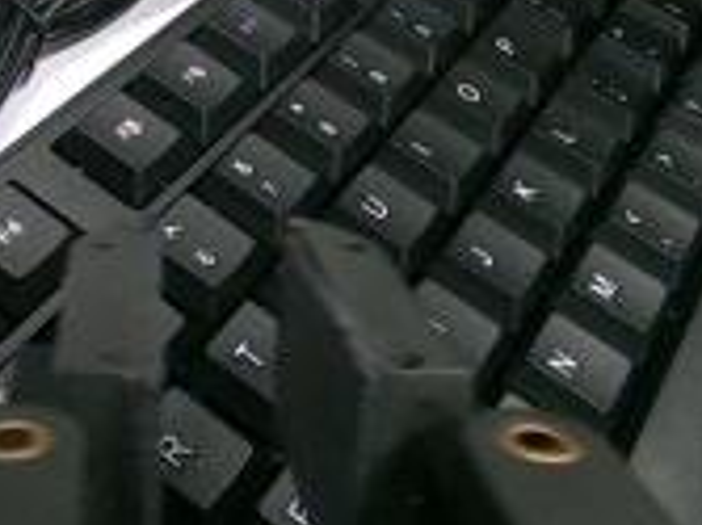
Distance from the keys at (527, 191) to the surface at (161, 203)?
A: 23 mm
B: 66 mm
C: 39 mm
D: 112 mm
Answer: B
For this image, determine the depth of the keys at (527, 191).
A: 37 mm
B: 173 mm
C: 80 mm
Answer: B
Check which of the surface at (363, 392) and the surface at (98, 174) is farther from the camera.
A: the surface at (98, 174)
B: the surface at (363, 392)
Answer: A
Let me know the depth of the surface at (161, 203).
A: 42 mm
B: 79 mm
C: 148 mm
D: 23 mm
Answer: C
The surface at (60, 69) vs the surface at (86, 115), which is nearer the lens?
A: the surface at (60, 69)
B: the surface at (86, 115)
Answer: B
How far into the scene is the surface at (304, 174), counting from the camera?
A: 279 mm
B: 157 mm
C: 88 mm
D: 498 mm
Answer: B
